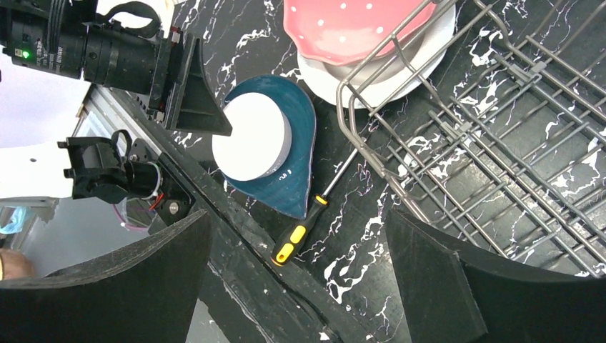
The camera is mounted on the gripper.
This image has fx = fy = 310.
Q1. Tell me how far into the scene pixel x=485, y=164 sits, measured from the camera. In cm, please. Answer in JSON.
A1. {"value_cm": 30.9}

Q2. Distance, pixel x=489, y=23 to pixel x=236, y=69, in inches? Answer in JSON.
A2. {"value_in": 13.6}

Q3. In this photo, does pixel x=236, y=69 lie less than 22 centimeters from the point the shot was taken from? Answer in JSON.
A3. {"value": false}

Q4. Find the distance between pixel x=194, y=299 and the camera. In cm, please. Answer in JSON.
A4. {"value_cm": 12.4}

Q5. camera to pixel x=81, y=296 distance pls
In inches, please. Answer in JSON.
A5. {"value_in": 2.4}

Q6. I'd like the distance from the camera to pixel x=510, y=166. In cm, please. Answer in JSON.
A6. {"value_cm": 30.0}

